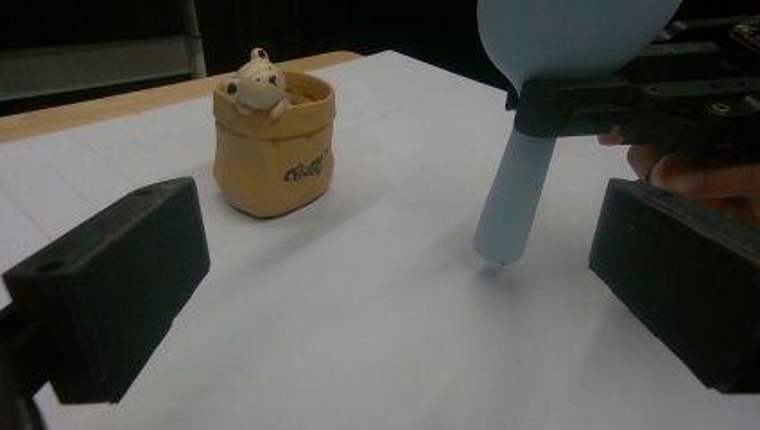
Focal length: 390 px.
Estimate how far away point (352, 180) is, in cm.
32.1
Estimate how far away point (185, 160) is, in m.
0.312
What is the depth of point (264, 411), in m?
0.166
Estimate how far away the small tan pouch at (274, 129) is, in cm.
24.9
